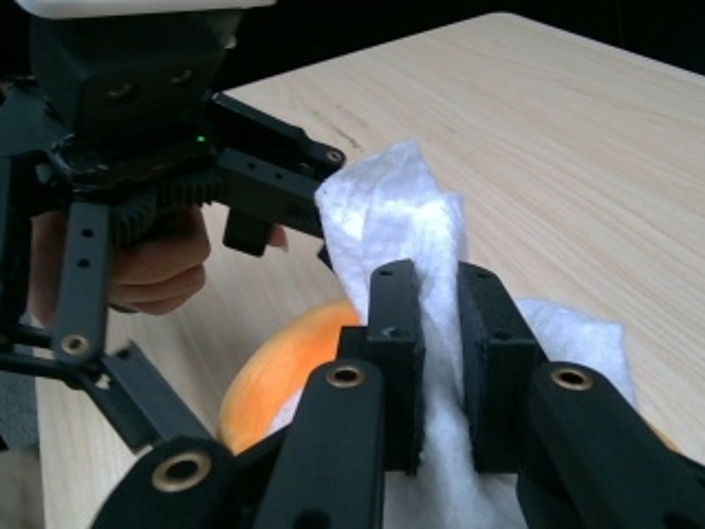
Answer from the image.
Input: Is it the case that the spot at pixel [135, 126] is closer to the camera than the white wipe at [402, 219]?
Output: No.
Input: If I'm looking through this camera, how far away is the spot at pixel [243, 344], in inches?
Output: Close to 10.8 inches.
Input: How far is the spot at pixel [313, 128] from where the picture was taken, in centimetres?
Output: Roughly 45.3 centimetres.
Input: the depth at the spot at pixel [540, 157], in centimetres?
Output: Roughly 37.6 centimetres.
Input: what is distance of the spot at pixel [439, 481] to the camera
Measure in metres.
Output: It's about 0.075 metres away.
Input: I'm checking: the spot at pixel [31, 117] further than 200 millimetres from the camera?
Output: No.
